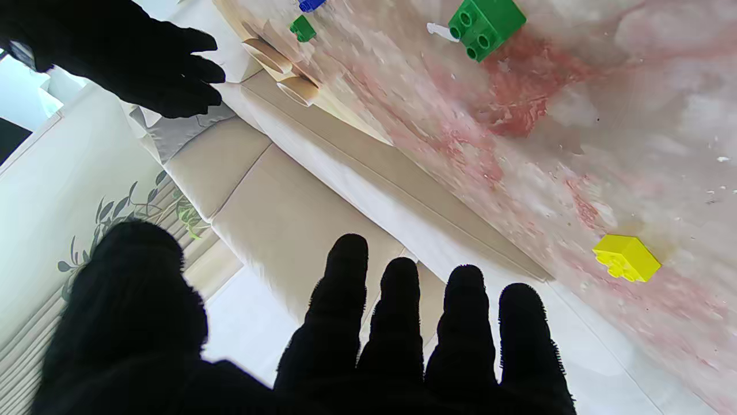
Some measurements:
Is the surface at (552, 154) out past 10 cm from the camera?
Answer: Yes.
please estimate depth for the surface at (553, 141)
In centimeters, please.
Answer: Looks like 23.2 cm.
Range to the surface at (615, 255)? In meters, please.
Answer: That's 0.248 m.
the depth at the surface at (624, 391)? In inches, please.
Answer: 16.2 in or so.
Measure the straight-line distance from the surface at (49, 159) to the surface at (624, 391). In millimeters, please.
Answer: It's about 1240 mm.
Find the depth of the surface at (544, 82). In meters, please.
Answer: Estimated at 0.196 m.
